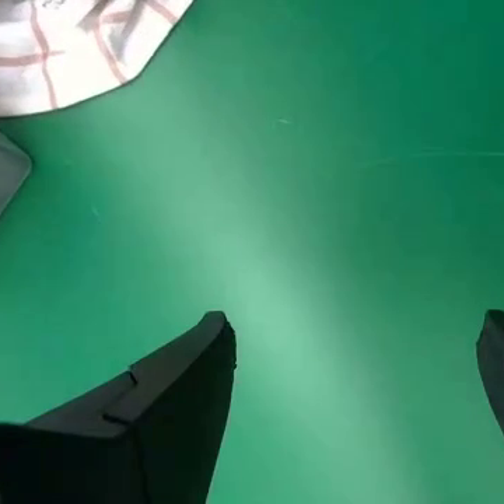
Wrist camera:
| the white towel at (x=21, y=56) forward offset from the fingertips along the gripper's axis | 10.6 inches |
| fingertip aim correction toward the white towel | 9.1 inches left / 3.2 inches up |
